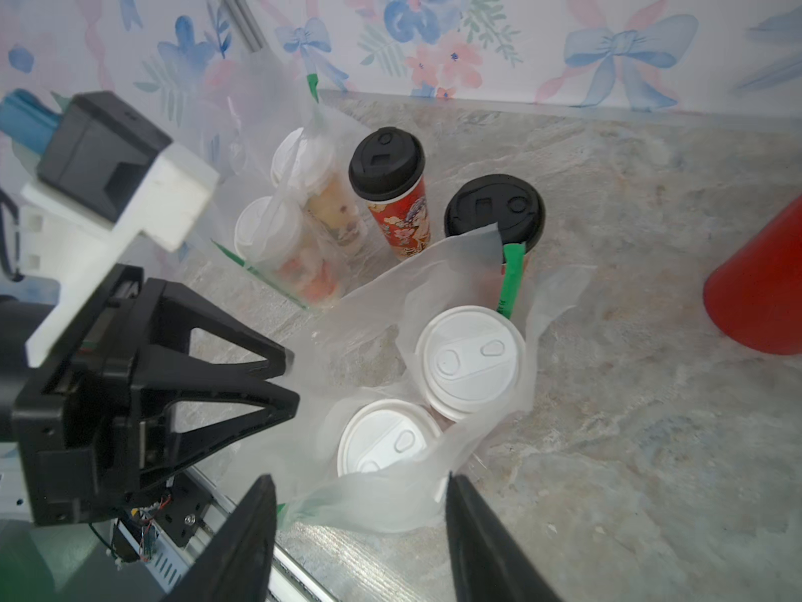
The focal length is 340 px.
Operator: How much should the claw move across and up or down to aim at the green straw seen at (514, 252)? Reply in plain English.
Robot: 3.9 inches to the right and 0.5 inches up in the gripper's own frame.
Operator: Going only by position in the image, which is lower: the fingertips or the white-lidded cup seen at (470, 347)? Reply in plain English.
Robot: In the image, the fingertips appear lower than the white-lidded cup seen at (470, 347).
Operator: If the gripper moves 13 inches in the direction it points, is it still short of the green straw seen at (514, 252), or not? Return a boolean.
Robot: false
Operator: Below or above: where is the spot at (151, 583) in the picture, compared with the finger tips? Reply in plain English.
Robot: The spot at (151, 583) appears below the finger tips in the picture.
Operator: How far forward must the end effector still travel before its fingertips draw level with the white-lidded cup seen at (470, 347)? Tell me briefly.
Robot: Approx. 6.4 inches.
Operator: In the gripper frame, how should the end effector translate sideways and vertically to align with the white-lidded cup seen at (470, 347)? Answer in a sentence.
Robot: The alignment correction needed for the white-lidded cup seen at (470, 347) in gripper coordinates is 3.1 inches to the right and 2.5 inches down.
